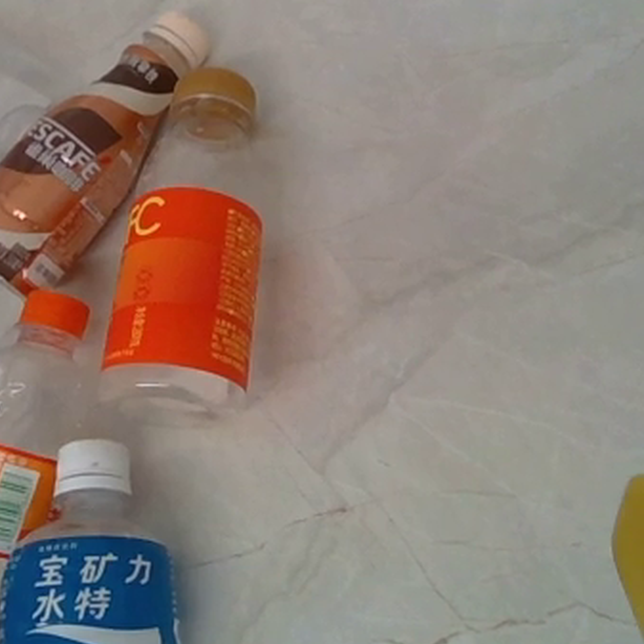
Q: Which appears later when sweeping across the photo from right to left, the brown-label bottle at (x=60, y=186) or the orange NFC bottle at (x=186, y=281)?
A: the brown-label bottle
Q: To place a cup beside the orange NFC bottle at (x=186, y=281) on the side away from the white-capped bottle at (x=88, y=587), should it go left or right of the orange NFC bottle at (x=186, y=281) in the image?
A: right
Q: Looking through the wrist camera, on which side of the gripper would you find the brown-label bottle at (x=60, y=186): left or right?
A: left
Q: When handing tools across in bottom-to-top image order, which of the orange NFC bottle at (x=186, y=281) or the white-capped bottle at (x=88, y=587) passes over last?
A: the orange NFC bottle
